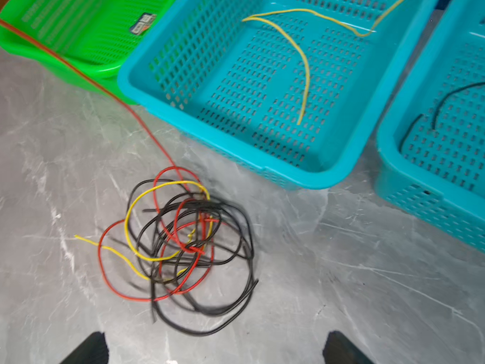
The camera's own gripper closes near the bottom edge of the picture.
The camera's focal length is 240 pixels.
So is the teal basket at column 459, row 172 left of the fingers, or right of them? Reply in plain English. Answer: Pretty sure it's right.
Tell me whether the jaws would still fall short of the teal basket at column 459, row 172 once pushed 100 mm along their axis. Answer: yes
